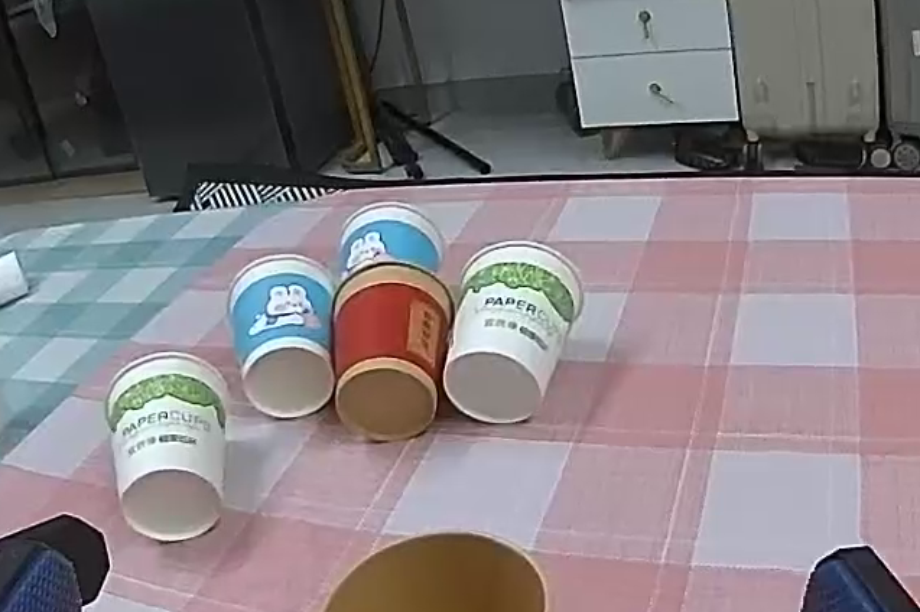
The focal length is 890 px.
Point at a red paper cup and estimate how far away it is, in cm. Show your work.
Location: (396, 313)
Edges: (386, 438), (395, 262)
Apparent size = sqrt((395 - 386)^2 + (438 - 262)^2) = 176 px
True size: about 10.5 cm
Distance = focal length * true size / apparent size = 890 * 10.5 / 176 = 53.1 cm
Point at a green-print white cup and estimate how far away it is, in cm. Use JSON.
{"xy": [163, 406], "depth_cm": 46.9}
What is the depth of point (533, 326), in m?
0.490
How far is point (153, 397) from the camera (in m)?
0.472
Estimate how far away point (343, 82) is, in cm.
258.6
